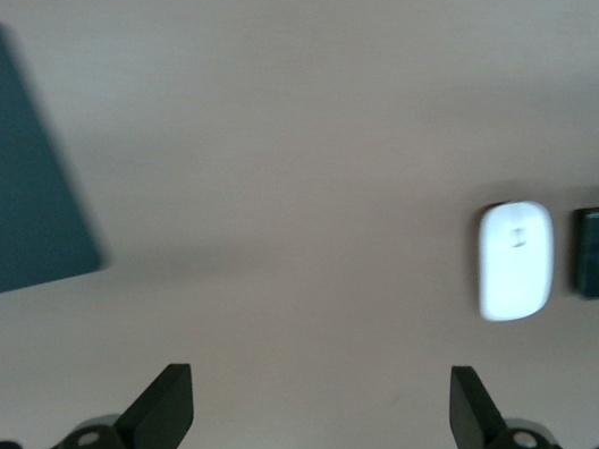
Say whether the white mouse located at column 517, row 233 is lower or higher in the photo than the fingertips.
higher
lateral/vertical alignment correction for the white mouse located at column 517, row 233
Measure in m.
right by 0.151, then up by 0.037
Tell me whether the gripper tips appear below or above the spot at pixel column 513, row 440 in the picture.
above
